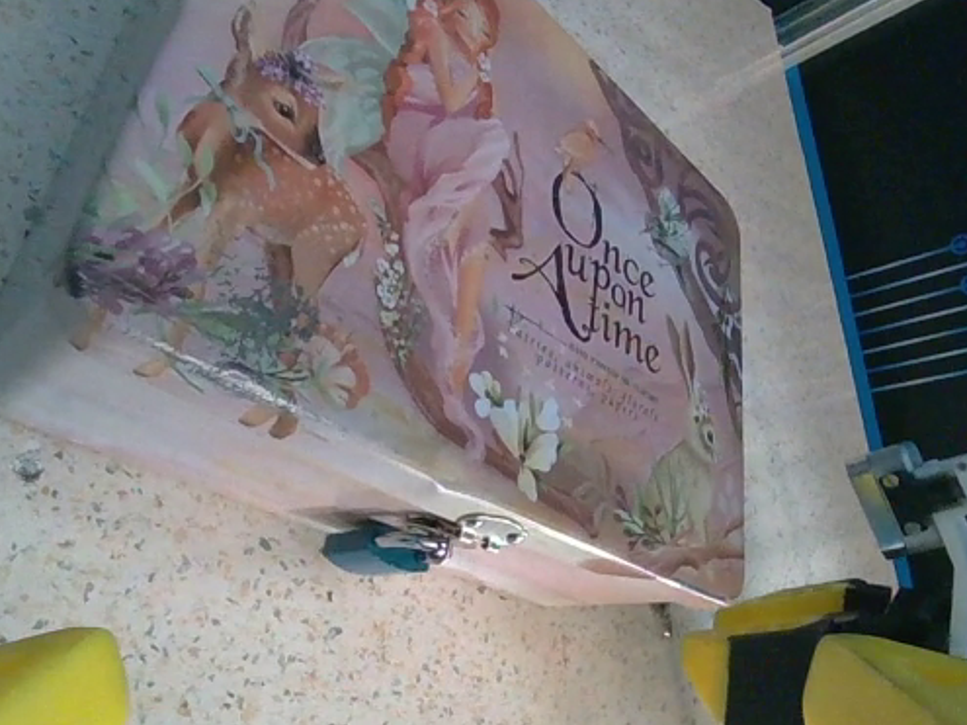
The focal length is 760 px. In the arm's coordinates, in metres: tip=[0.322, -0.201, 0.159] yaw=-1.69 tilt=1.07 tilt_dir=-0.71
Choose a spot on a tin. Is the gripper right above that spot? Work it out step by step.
Tin: pixel (417, 217)
Where the gripper would land: (57, 662)
Error right in the image ≈ 0.041 m
Error up in the image ≈ 0.110 m
Image right, in the arm's axes = (cos(yaw), sin(yaw)) = (cos(-1.69), sin(-1.69)) = (-0.119, -0.993)
Image up, in the arm's axes = (-sin(yaw), cos(yaw)) = (0.993, -0.119)
Move = error right * image right + error up * image up = 0.041 * (-0.119, -0.993) + 0.110 * (0.993, -0.119) = (0.104, -0.054) m
New position = tip + move = (0.322, -0.201) + (0.104, -0.054) = (0.426, -0.255) m
Distance to move = sqrt(0.104^2 + (-0.054)^2) = 0.117 m
Lined up (within 0.02 m)? 0.117 >= 0.02, so no
